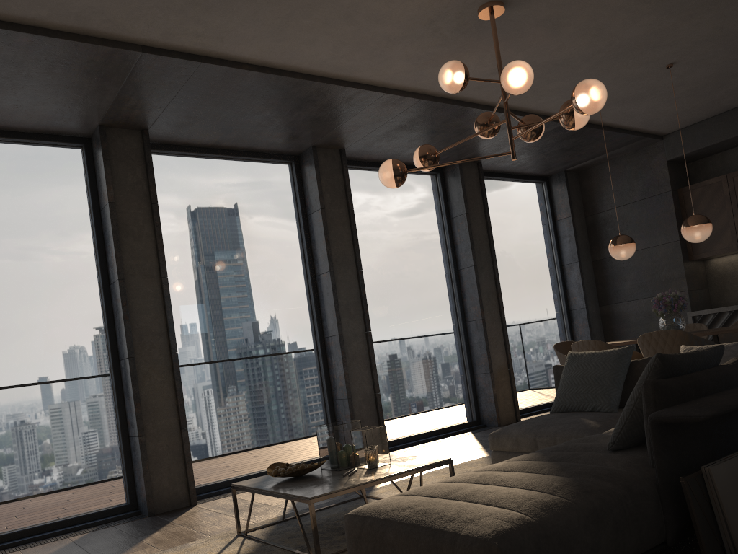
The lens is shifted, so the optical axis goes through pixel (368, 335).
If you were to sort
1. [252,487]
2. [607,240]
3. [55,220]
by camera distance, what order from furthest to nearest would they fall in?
1. [607,240]
2. [55,220]
3. [252,487]

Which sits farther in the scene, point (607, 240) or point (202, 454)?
point (607, 240)

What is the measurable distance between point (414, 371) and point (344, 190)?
202 cm

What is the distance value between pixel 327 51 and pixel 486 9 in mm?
1087

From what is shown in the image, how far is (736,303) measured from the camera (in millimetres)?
7474

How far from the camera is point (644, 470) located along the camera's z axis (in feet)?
8.13

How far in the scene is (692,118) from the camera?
7.01m

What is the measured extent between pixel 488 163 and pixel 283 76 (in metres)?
3.54

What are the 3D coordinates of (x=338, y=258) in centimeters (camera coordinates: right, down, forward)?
(-29, -73, 607)

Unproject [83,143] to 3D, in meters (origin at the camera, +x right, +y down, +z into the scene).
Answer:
(-2.27, -1.52, 5.05)

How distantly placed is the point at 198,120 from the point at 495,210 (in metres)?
4.03

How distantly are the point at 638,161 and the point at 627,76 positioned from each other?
2.46 metres

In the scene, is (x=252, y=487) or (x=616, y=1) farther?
(x=616, y=1)

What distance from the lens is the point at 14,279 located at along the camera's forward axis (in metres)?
4.69

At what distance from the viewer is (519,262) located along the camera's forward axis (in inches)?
315

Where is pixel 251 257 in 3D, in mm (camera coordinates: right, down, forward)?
(-1074, -717, 5839)

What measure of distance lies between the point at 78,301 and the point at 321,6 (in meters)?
2.83

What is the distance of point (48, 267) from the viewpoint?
4.84 m

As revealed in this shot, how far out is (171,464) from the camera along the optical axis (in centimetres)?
493

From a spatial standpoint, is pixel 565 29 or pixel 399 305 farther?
pixel 399 305

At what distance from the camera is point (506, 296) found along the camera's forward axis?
25.5ft

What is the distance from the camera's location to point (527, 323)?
312 inches

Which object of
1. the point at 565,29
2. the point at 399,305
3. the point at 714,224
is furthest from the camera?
the point at 714,224
